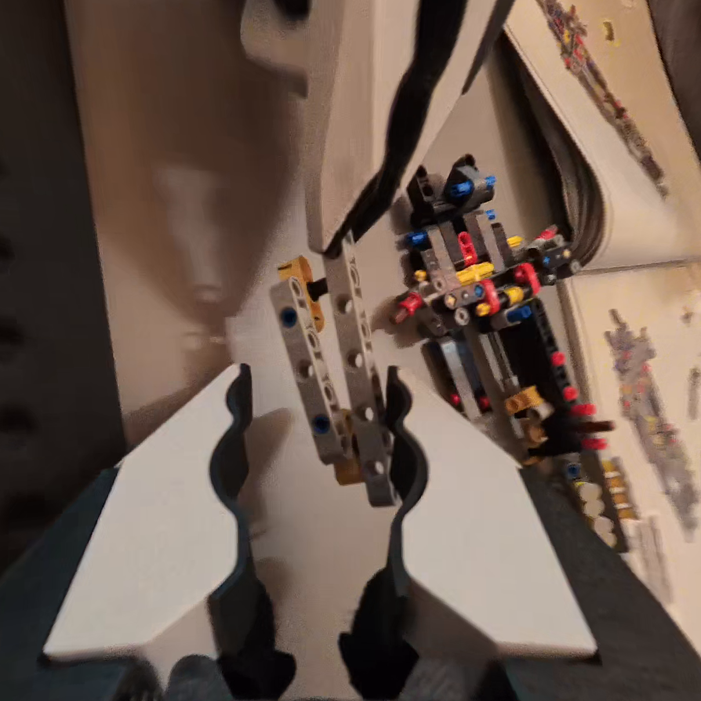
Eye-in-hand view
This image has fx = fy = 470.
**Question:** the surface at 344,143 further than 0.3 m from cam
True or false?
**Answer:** false

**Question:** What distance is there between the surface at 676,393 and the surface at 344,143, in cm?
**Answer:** 30.8 cm

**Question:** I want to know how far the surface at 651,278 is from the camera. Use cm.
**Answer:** 33.1 cm

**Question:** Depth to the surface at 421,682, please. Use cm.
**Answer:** 5.3 cm

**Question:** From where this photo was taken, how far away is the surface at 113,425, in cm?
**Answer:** 12.6 cm

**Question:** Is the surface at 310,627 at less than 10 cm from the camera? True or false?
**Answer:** false

